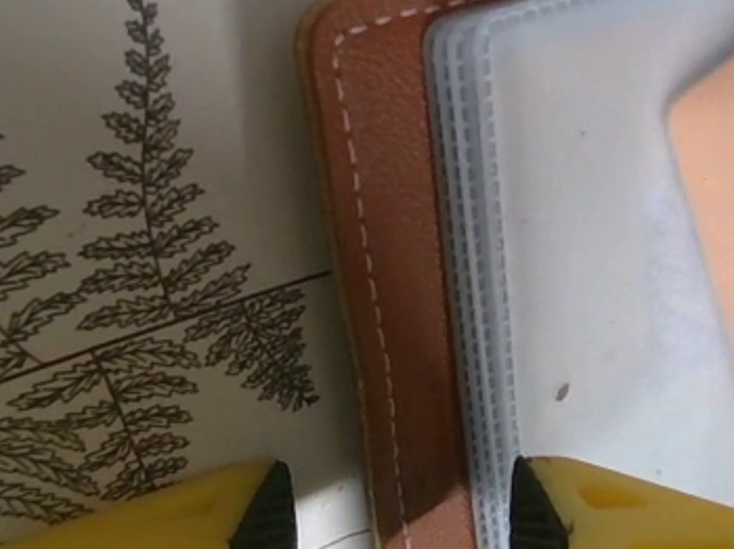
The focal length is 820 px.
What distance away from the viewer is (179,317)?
83 millimetres

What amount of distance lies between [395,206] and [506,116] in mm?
14

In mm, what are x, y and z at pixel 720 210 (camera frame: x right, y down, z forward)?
(45, -8, 101)

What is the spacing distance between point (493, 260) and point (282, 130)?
0.026 m

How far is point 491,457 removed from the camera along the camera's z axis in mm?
97

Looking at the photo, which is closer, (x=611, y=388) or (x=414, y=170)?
(x=414, y=170)

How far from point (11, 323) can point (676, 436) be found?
86 millimetres

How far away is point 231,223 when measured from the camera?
0.268 ft

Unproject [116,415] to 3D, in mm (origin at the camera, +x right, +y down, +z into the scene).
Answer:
(-25, 14, 83)

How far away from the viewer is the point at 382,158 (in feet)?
0.258

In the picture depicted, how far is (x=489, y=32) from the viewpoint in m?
0.075

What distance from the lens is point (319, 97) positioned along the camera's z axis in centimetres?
7.4

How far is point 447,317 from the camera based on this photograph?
8.9 centimetres

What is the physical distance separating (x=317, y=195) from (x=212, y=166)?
0.012 metres

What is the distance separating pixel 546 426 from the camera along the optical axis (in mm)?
99

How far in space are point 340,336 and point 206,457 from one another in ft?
0.064

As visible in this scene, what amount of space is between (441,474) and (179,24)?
0.189ft

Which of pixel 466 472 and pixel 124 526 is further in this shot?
pixel 466 472

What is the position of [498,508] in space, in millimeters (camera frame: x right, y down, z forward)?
(16, 28, 101)

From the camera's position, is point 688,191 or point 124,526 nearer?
point 124,526

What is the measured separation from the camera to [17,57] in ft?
0.218
